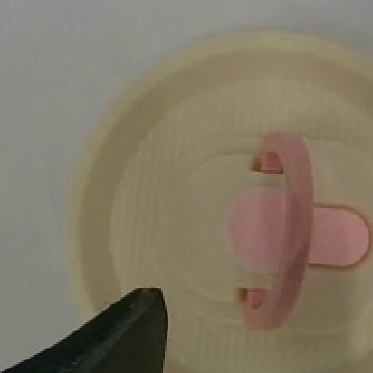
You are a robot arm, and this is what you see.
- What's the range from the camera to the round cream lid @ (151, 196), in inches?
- Roughly 8.1in from the viewpoint.
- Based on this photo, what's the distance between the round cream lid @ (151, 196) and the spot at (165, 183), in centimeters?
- ~0.6cm
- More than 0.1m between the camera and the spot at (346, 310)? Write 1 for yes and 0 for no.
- 1
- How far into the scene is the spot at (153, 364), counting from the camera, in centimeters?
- It's about 14.1cm away.
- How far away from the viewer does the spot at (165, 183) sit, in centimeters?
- Somewhere near 20.5cm.
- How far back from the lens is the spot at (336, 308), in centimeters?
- Roughly 18.9cm from the viewpoint.
